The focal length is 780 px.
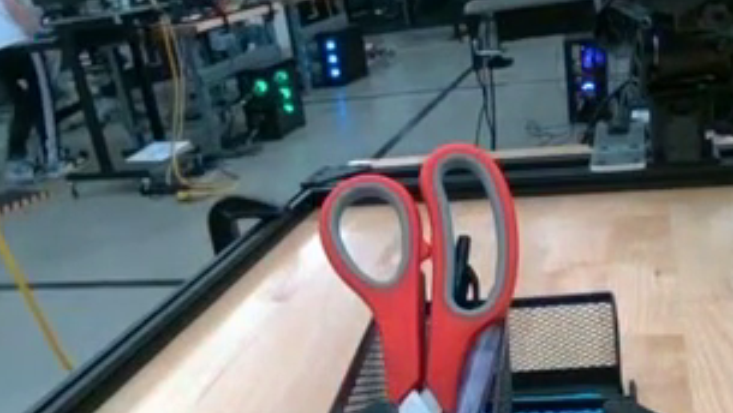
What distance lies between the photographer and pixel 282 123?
525.0cm

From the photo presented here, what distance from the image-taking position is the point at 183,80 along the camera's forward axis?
4.901 metres

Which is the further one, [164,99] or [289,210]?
[164,99]

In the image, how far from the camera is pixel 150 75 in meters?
4.929

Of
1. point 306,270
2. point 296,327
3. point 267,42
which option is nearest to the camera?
point 296,327

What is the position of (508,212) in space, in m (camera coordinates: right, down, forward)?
(0.055, 0.003, 0.296)

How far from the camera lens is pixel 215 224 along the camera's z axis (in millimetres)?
769

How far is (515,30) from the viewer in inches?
48.41

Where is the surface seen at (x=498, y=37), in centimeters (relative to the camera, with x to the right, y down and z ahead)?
(21.1, -26.4, 125.1)

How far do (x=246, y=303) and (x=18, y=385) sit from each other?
2180mm

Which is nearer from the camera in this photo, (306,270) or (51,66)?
(306,270)

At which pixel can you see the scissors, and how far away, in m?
(448,349), 0.274 m

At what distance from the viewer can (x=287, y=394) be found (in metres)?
0.459

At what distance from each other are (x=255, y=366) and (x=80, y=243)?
138.65 inches

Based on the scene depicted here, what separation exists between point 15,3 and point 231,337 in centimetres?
428.2

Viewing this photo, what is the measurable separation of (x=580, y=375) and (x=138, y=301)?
2732 mm

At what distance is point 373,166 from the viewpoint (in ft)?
2.863

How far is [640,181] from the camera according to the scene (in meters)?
0.704
